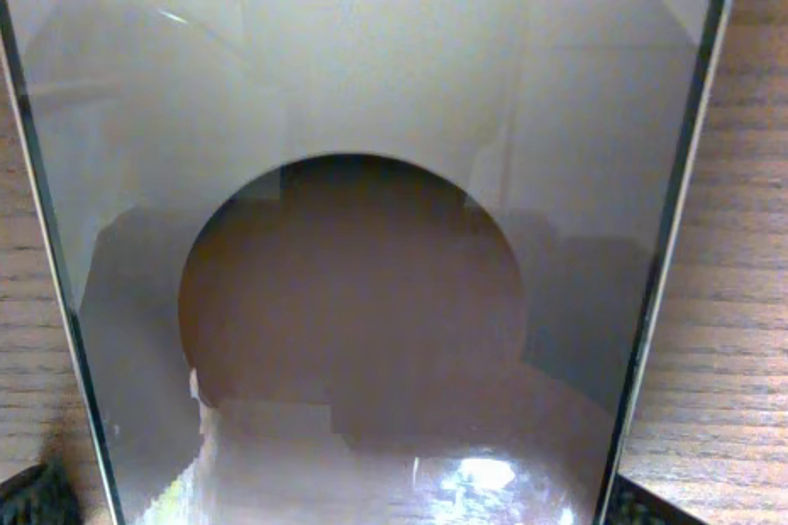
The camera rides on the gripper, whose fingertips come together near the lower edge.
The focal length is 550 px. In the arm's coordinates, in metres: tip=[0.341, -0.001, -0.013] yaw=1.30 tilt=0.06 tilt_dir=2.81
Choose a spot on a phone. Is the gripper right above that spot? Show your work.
Phone: at (358, 185)
Spot straight below the gripper: (332, 500)
Gap right in the picture ≈ 0.002 m
Gap up in the picture ≈ 0.056 m
Picture right, in the arm's axes = (cos(yaw), sin(yaw)) = (cos(1.30), sin(1.30)) = (0.267, 0.964)
Picture up, in the arm's axes = (-sin(yaw), cos(yaw)) = (-0.964, 0.267)
Move = gap right × picture right + gap up × picture up = 0.002 × (0.267, 0.964) + 0.056 × (-0.964, 0.267) = (-0.053, 0.017) m
New position = tip + move = (0.341, -0.001) + (-0.053, 0.017) = (0.288, 0.016) m
Length of the move = √((-0.053)² + 0.017²) = 0.056 m
Lined up (within 0.02 m)? 0.056 ≥ 0.02, so no
